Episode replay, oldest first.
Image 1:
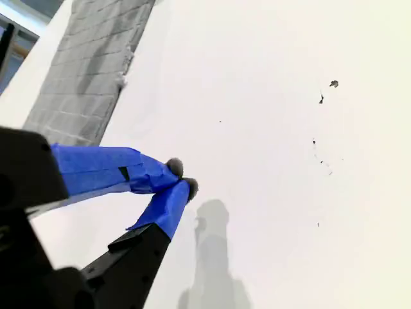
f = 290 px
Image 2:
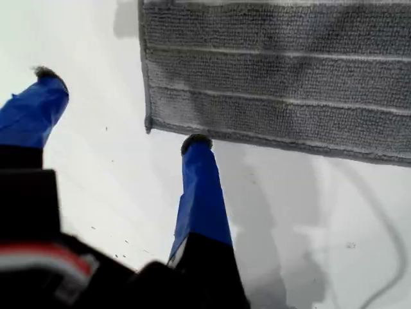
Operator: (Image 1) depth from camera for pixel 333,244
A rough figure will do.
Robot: 11 centimeters
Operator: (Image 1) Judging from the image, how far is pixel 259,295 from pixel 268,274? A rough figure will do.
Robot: 1 centimeter
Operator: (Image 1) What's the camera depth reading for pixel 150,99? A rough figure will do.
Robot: 23 centimeters
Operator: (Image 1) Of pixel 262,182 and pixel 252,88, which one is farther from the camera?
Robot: pixel 252,88
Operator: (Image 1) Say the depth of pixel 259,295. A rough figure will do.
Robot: 12 centimeters
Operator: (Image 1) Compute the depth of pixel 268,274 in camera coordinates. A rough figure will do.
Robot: 12 centimeters
